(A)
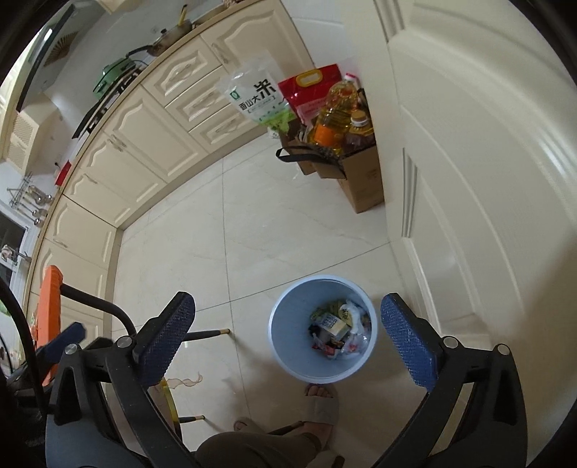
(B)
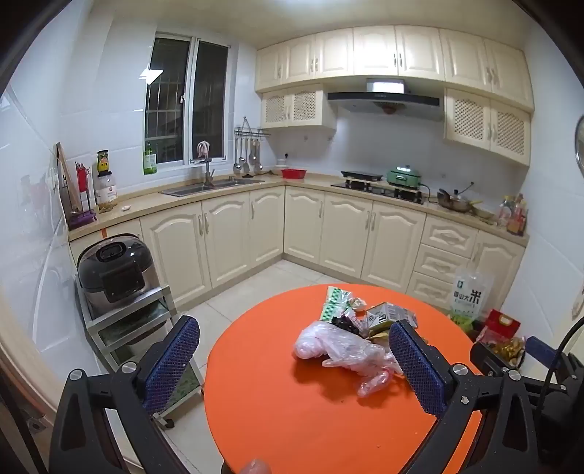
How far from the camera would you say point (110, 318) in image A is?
The camera is 51.4 inches from point (110, 318) in image A.
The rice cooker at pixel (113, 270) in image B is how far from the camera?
It's 24.5 inches away.
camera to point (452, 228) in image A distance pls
Roughly 7.7 inches.
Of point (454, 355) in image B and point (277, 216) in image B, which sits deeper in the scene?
Point (277, 216) in image B is more distant.
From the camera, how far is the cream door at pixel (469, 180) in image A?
It's roughly 5.0 inches from the lens.
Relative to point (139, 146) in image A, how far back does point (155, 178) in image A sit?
Close to 9.8 inches.
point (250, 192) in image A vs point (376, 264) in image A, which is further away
Point (250, 192) in image A, I'd say.
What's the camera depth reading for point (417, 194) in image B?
Roughly 62.9 inches.
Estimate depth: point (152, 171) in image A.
Maybe 52.7 inches.
